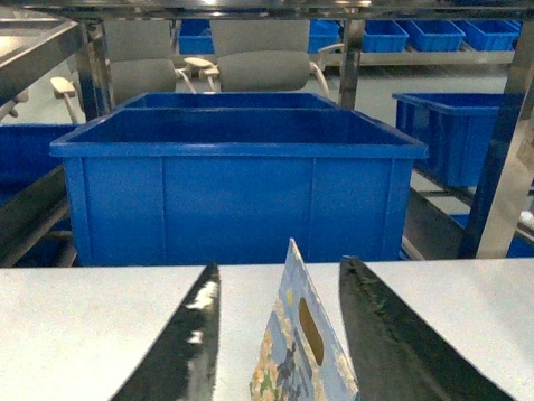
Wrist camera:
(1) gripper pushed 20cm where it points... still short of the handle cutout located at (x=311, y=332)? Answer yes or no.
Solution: No.
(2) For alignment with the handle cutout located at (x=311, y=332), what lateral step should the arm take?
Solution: 1.4in to the right.
